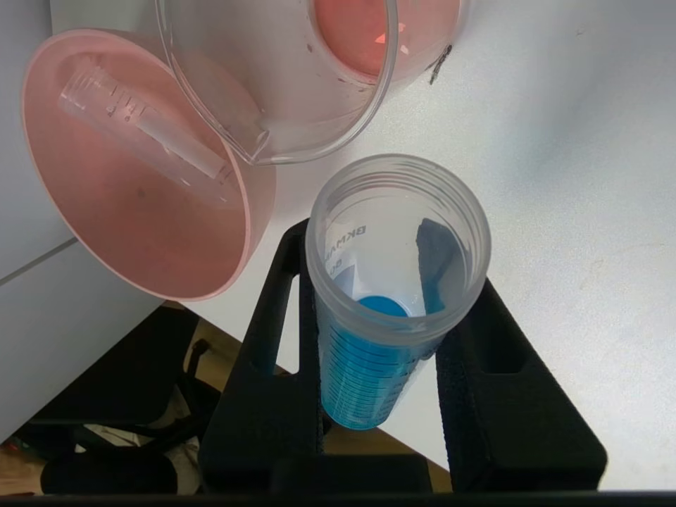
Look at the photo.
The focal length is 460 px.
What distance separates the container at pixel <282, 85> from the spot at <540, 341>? 21.6 centimetres.
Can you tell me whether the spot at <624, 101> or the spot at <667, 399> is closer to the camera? The spot at <624, 101>.
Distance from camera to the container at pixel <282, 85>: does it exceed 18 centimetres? Yes.
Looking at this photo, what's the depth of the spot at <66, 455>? 90.0 centimetres.
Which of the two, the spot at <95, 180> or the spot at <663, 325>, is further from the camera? The spot at <95, 180>.
